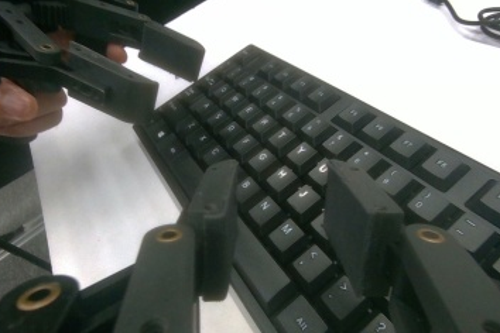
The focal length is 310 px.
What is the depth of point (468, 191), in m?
0.140
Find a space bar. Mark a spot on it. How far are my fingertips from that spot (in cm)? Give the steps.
Where the fingertips would meet: at (279, 181), depth: about 11.2 cm
Space bar: at (267, 280), depth: about 14.0 cm
Forward = object depth - fingertip depth = 14.0 - 11.2 = 2.8 cm
Right of the fingertips: about -0.3 cm
Down from the fingertips: about 4.7 cm
Straight-line distance = sqrt(forward^2 + right^2 + down^2) = sqrt(2.8^2 + (-0.3)^2 + 4.7^2) = 5.5 cm
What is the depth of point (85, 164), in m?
0.264
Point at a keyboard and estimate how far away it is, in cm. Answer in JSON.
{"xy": [260, 116], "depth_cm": 21.0}
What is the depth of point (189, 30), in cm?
37.5
